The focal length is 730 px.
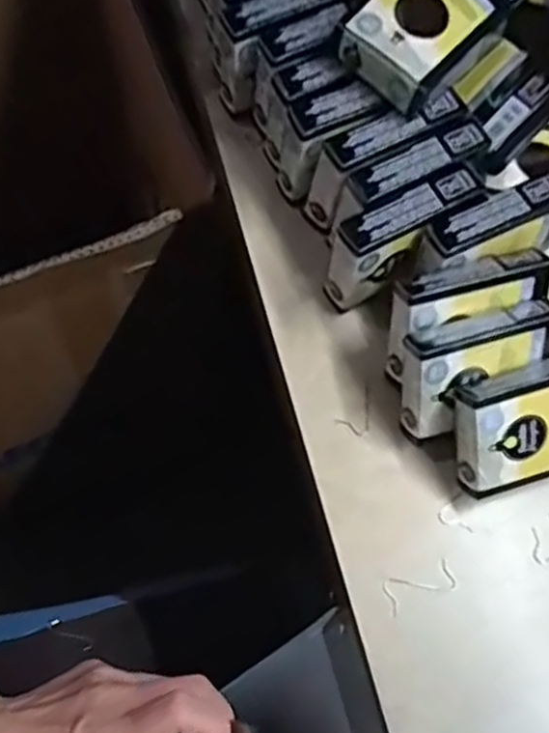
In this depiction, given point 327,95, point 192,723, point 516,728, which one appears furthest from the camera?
point 327,95

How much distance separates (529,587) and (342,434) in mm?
122

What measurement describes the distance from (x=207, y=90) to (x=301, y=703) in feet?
1.191

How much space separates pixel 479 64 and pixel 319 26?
84 mm

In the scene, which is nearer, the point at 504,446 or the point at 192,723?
the point at 192,723

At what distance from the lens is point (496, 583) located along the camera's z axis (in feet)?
1.202

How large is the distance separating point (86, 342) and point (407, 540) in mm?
318

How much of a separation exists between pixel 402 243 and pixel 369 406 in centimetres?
8.1

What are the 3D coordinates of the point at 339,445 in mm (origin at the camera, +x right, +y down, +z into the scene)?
(33, 44, 386)

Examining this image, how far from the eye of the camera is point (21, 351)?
53.8cm

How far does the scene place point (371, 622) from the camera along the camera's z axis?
351 mm

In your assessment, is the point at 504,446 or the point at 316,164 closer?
the point at 504,446

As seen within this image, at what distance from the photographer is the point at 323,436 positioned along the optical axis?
38.7cm

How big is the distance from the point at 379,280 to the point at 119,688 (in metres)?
0.247

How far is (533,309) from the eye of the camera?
379 mm

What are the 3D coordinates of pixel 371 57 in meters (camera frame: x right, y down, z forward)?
(0.043, -0.140, 0.392)

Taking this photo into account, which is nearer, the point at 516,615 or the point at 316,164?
the point at 516,615

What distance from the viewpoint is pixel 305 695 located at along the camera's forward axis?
0.370 m

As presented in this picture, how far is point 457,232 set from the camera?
0.378 m

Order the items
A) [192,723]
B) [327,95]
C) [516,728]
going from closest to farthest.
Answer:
[192,723], [516,728], [327,95]

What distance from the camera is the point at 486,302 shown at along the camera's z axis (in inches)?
14.72

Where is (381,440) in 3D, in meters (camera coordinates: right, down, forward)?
(0.055, 0.042, 0.391)

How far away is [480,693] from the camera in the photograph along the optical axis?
345 millimetres
